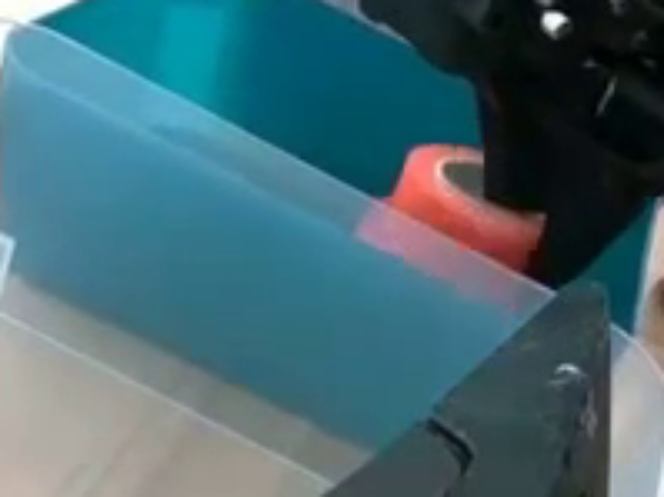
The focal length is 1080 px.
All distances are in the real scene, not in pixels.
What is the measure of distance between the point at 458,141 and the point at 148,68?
0.111m

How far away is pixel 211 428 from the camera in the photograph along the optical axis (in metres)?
0.321

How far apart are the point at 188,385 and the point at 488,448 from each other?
261 millimetres

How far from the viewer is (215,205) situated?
297 mm

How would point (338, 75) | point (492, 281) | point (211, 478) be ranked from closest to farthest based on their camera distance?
point (492, 281) → point (211, 478) → point (338, 75)

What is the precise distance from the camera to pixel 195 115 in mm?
293

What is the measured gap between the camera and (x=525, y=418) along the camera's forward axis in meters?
0.076

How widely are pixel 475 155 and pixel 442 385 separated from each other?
0.333 feet

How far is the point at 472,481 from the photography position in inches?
2.68

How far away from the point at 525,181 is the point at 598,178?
0.029 m

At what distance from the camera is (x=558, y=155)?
0.972ft

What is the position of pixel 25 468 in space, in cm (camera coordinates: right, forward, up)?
(-7.2, 29.6, -5.4)

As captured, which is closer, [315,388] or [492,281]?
[492,281]

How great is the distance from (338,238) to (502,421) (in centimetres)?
21.3

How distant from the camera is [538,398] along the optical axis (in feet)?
0.260

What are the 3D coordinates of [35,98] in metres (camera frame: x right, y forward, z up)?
(-0.073, 0.300, 0.039)

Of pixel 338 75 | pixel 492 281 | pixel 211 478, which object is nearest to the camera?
pixel 492 281

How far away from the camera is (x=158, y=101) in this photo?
293mm

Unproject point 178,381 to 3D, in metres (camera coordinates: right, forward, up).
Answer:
(-0.041, 0.329, -0.037)

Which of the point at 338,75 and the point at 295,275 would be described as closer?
the point at 295,275

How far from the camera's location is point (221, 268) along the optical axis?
0.307m

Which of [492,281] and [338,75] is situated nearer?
[492,281]

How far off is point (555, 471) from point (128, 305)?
26.9 cm
